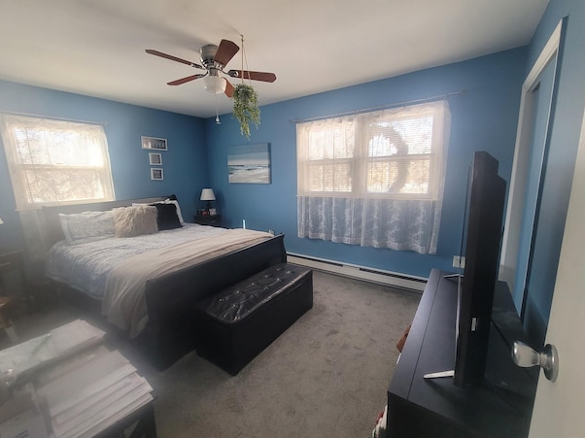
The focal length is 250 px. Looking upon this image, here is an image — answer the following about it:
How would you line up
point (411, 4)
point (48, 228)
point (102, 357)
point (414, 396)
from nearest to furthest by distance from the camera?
point (414, 396)
point (102, 357)
point (411, 4)
point (48, 228)

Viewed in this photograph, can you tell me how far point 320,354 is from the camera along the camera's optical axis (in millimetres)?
1961

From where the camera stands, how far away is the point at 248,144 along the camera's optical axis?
418 centimetres

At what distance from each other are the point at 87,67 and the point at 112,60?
0.35 m

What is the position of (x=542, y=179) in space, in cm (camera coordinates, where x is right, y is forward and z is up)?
(141, 144, 22)

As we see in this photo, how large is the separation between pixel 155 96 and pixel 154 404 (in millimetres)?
3491

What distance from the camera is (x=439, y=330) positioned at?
4.13 ft

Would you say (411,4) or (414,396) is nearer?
(414,396)

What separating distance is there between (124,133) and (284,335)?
357 centimetres

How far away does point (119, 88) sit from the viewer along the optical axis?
3036mm

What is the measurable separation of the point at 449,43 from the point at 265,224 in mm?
3216

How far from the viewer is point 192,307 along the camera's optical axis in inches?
75.9

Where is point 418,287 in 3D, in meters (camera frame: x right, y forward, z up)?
(1.50, 2.98, -0.82)

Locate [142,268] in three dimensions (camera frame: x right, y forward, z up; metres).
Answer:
(-1.16, 1.91, -0.38)

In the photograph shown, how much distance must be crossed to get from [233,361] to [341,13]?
100 inches

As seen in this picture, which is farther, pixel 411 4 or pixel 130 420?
pixel 411 4

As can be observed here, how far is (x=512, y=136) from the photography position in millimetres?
2373

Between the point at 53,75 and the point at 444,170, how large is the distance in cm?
419

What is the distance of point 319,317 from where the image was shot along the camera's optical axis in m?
2.47

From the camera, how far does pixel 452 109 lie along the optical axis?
2.59 meters

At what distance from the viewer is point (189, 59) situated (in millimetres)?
2411

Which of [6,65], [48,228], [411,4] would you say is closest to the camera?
[411,4]

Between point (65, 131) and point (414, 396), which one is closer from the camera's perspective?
point (414, 396)
